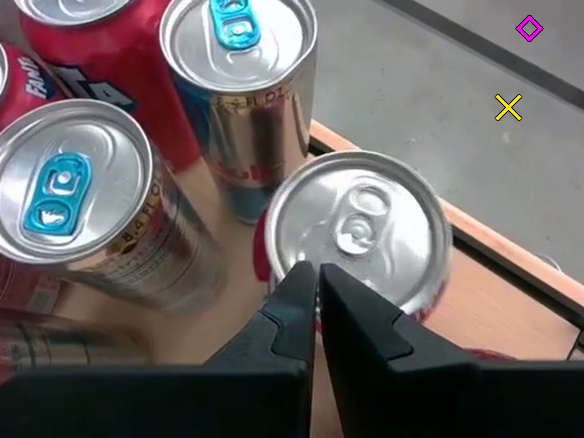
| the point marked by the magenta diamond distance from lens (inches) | 57.7 |
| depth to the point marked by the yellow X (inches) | 53.1 |
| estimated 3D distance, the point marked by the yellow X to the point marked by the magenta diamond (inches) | 14.9 |
